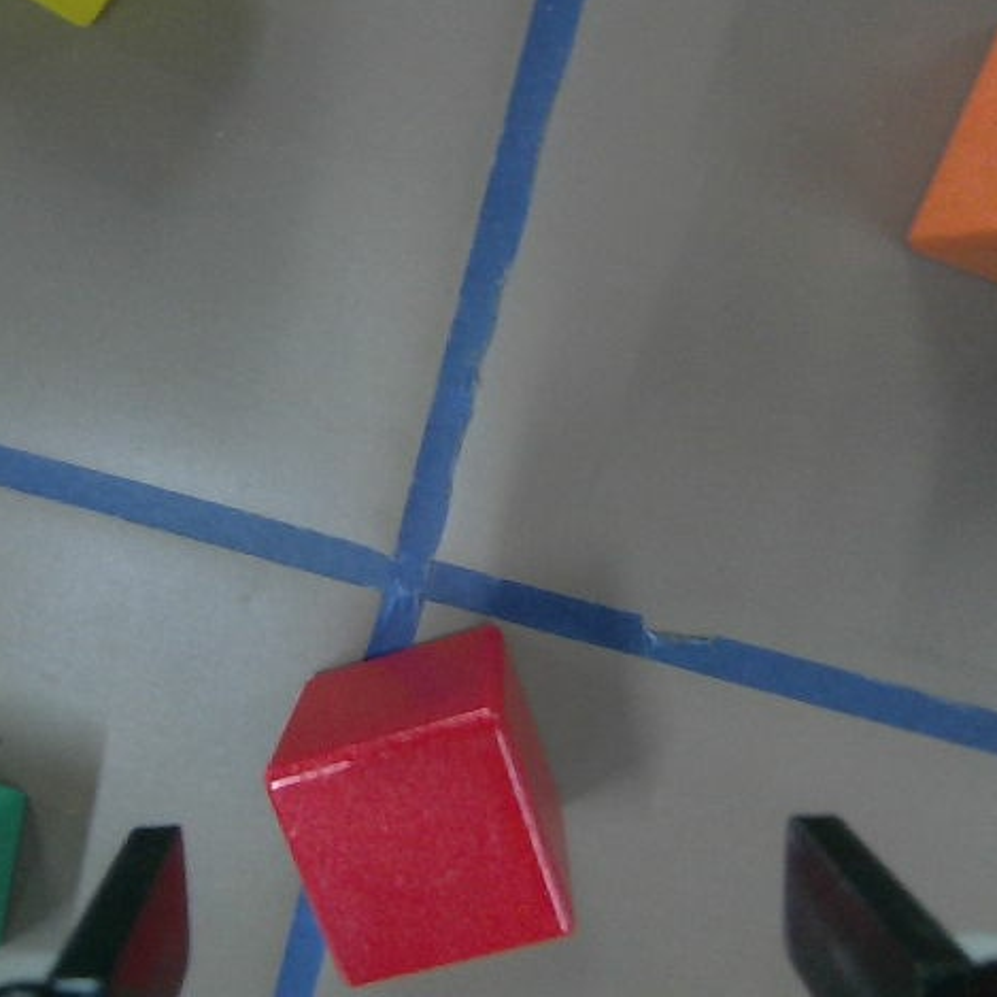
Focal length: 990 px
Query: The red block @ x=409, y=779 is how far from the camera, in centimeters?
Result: 18.7
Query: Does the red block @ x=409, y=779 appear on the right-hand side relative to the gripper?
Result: No.
